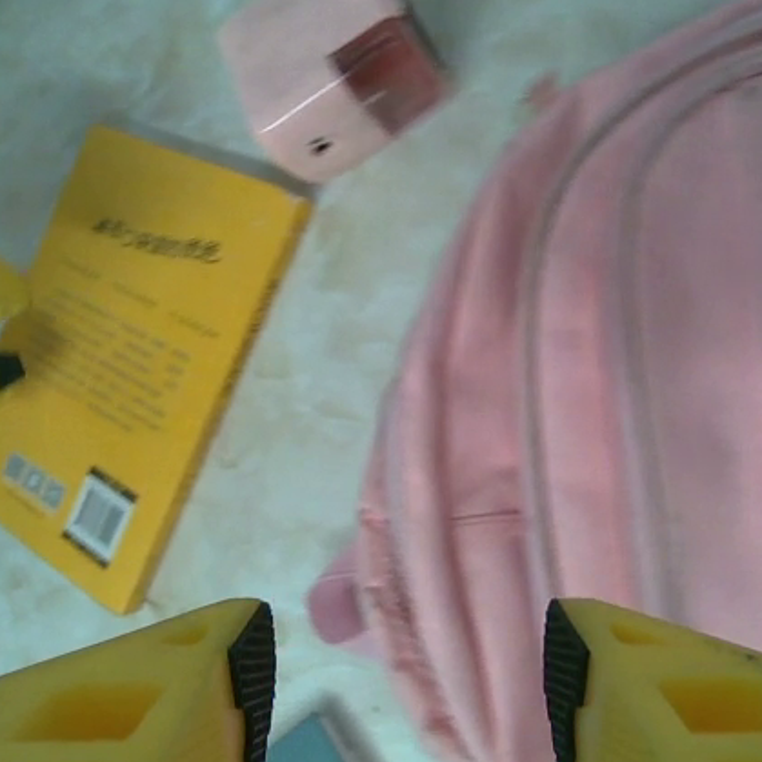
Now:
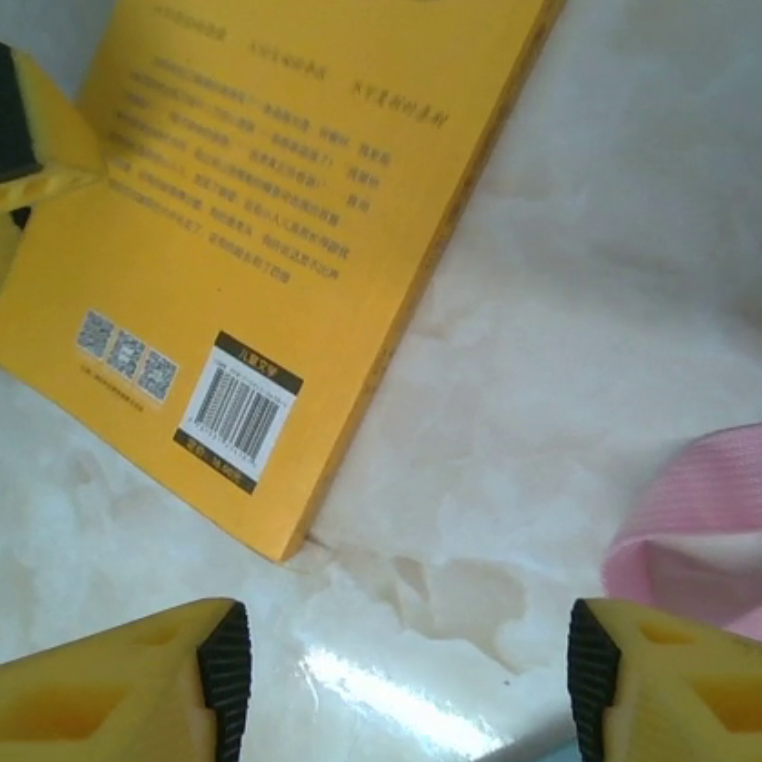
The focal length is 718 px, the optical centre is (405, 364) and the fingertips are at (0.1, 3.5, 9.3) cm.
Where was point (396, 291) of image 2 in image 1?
[191, 438]
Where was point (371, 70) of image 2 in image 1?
[180, 304]
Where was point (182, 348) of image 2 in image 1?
[68, 476]
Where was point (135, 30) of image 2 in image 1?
[48, 272]
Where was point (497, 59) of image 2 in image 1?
[248, 299]
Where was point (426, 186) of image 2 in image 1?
[209, 374]
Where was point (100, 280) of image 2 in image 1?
[20, 433]
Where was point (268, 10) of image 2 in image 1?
[124, 264]
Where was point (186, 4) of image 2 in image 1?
[78, 257]
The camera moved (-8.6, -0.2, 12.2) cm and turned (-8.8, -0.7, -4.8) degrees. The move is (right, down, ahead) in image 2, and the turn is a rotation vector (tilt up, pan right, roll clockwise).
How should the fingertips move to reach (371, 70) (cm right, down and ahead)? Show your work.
In image 1: (180, 304)
Lens distortion: small
Corrected for the turn = (180, 304) rotated by (8.8, 0.7, 4.8) degrees = (194, 172)
Disparity in x = 194 − 371 = -177 px
Pixels from centre = 194 − 405 = -211 px
Depth = (focal length × move right − pixels from centre × move ahead) / disparity = (718 × (-8.6) − (-211) × 12.2) / (-177) = (-6174.8 − (-2574.2)) / (-177) = -3600.6 / (-177) = 20.3 cm
Right of the camera = (x − centre x) × depth / focal length = (371 − 405) × 20.3 / 718 = -1.0 cm
Down from the camera = (y − centre y) × depth / focal length = (70 − 364) × 20.3 / 718 = -8.3 cm
From the fingertips = (right, down, depth) − fingertips = (-1.0, -8.3, 20.3) − (0.1, 3.5, 9.3) = (-1.1, -11.8, 11.0) cm
Between the fingers? no
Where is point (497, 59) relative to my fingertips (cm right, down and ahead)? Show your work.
In image 1: (248, 299)
Lens distortion: small
Corrected for the turn = (248, 299) rotated by (8.8, 0.7, 4.8) degrees = (264, 173)
Disparity in x = 264 − 497 = -233 px
Pixels from centre = 264 − 405 = -141 px
Depth = (focal length × move right − pixels from centre × move ahead) / disparity = (718 × (-8.6) − (-141) × 12.2) / (-233) = (-6174.8 − (-1720.2)) / (-233) = -4454.6 / (-233) = 19.1 cm
Right of the camera = (x − centre x) × depth / focal length = (497 − 405) × 19.1 / 718 = 2.4 cm
Down from the camera = (y − centre y) × depth / focal length = (59 − 364) × 19.1 / 718 = -8.1 cm
From the fingertips = (right, down, depth) − fingertips = (2.4, -8.1, 19.1) − (0.1, 3.5, 9.3) = (2.3, -11.6, 9.8) cm
Between the fingers? no
